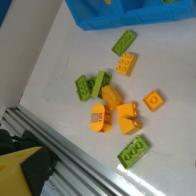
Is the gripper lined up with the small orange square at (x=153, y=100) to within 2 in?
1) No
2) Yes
1
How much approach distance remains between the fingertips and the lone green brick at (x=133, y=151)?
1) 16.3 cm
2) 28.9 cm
1
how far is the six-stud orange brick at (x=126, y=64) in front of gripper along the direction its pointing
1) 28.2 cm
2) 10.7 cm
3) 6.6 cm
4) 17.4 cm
1
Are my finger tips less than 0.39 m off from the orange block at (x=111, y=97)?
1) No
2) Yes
2
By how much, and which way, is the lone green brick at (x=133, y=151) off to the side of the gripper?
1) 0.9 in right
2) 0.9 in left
1
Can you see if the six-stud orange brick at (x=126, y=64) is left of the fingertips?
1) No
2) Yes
1
